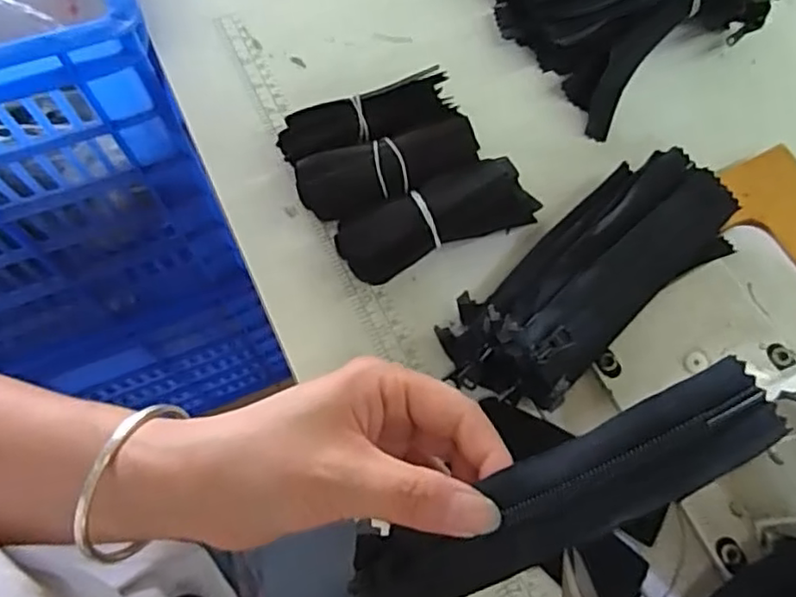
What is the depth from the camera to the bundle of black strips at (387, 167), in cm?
42.3
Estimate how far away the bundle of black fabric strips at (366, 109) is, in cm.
43.3
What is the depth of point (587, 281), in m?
0.357
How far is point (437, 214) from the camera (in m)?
0.390
